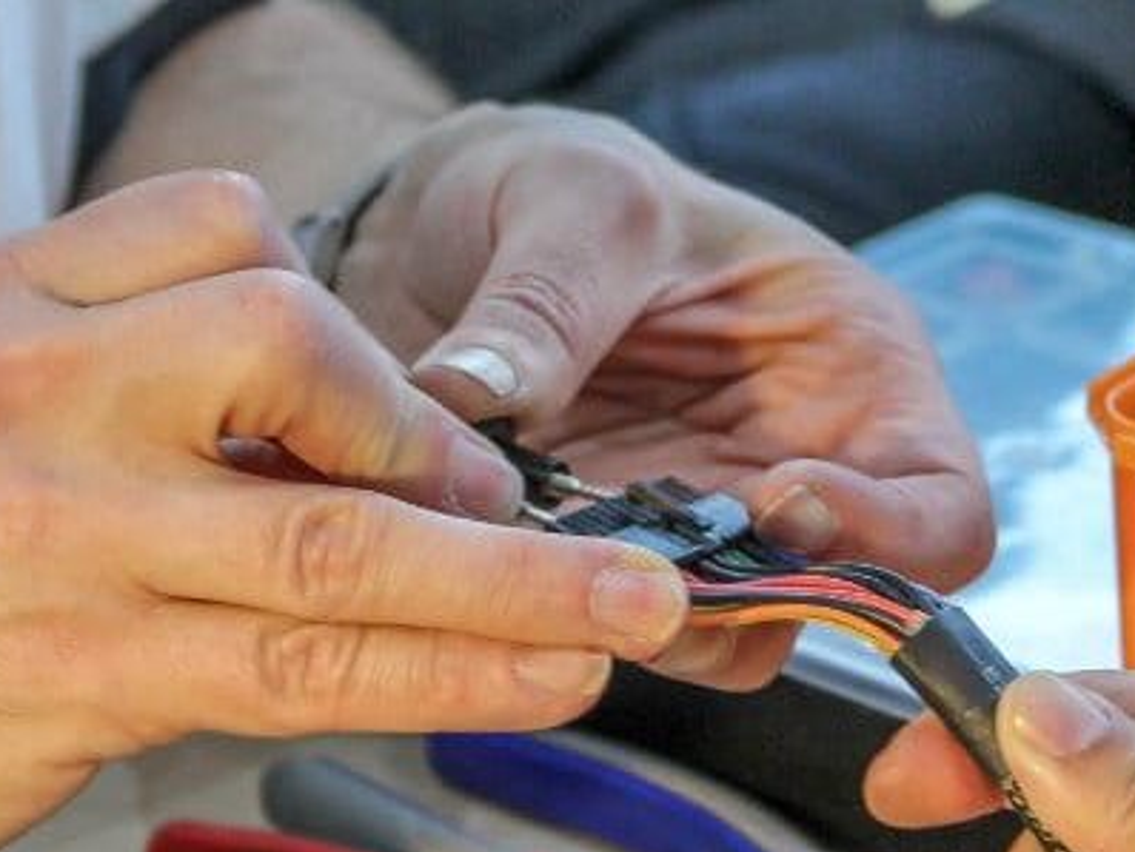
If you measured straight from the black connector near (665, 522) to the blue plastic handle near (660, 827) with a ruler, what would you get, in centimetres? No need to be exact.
20 centimetres
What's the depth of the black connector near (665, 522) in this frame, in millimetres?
924 millimetres
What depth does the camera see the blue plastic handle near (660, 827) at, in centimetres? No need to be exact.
111 centimetres
